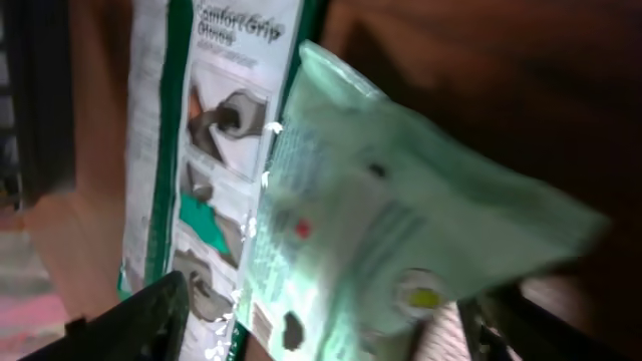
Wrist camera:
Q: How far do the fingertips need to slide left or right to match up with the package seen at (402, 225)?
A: Right: 0.020 m.
